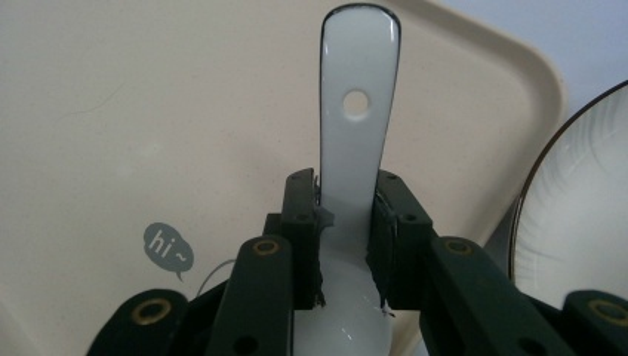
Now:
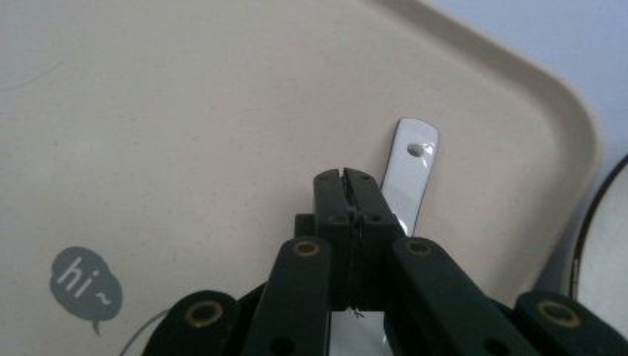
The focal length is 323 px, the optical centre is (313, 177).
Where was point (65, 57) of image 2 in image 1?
[125, 79]
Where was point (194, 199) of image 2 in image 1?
[234, 181]
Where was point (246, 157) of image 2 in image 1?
[270, 145]
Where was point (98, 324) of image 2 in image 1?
[180, 273]
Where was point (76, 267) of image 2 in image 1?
[159, 237]
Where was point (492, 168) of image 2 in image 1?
[472, 134]
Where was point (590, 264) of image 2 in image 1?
[543, 207]
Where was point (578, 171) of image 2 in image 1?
[545, 130]
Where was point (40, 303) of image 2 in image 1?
[141, 262]
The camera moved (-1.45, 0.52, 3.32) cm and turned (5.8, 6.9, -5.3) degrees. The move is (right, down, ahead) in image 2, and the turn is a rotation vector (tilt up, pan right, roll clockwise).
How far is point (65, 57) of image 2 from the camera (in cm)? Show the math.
Match in image 1: (125, 79)
Lens distortion: small
Without the rotation = (125, 79) rotated by (-5.8, -6.9, 5.3) degrees = (85, 88)
Parallax in y = 88 - 57 = 31 px
Pixels from centre = 88 - 177 = -89 px
Depth = (focal length * move down - pixels from centre * move ahead) / parallax = (323 * 0.52 - (-89) * 3.32) / 31 = (167.96 - (-295.48)) / 31 = 463.44 / 31 = 14.9 cm
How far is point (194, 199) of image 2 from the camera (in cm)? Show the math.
Match in image 1: (234, 181)
Lens distortion: small
Without the rotation = (234, 181) rotated by (-5.8, -6.9, 5.3) degrees = (189, 205)
Parallax in y = 205 - 199 = 6 px, too small to triangulate
Estimated depth ~ 12.5 cm
